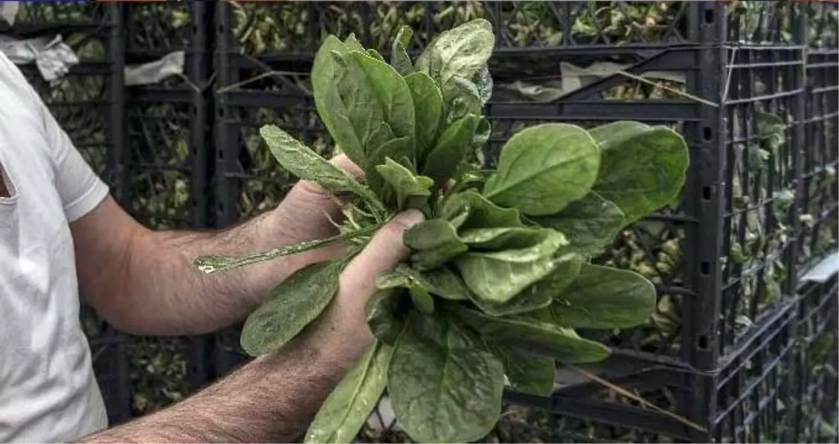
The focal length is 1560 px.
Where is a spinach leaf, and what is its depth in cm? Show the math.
Position in the image: (536, 337)
Edge pixels: (459, 315), (609, 355)
Size in pixels = sqrt((609 - 459)**2 + (355 - 315)**2) = 155 px
True size ~ 13.0 cm
Depth = focal length * true size / size in pixels = 1560 * 13.0 / 155 = 130.8 cm
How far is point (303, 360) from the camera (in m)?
1.410
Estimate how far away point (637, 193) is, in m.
1.346
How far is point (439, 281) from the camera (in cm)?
131.5
